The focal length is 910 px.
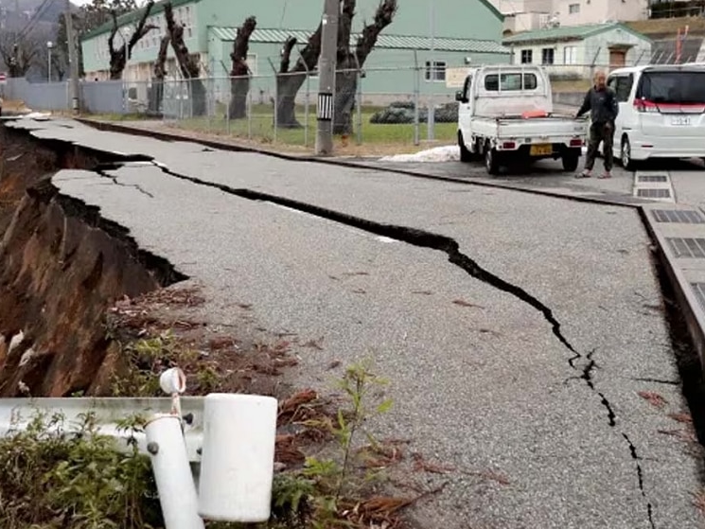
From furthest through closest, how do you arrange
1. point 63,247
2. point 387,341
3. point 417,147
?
point 417,147 → point 63,247 → point 387,341

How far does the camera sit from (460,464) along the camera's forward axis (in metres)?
3.79

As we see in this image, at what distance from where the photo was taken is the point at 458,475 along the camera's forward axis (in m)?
3.69

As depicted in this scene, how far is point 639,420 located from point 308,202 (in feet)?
27.1

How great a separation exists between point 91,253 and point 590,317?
604 cm

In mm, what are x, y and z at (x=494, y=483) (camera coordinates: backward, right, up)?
(-3633, 559, -863)

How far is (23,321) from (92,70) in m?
68.8

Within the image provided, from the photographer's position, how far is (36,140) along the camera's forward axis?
28.1m

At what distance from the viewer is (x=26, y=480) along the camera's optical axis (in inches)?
130

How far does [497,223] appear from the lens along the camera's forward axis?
33.4ft

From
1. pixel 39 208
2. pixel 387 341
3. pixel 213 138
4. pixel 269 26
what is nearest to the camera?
pixel 387 341

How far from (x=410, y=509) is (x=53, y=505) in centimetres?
129

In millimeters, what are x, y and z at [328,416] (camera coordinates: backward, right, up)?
(-4270, -112, -714)

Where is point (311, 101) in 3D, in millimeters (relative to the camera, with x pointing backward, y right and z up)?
(-40152, -1813, 7255)

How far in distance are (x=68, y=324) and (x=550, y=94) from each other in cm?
1236

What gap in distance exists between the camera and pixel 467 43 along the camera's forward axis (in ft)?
179

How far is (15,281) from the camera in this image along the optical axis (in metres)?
12.2

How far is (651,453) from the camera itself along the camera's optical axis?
12.9 feet

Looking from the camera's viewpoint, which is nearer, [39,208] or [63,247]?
[63,247]

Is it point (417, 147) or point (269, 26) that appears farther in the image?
point (269, 26)

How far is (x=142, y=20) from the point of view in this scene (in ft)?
177

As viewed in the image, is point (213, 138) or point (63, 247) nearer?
point (63, 247)

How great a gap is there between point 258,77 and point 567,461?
24.4 metres
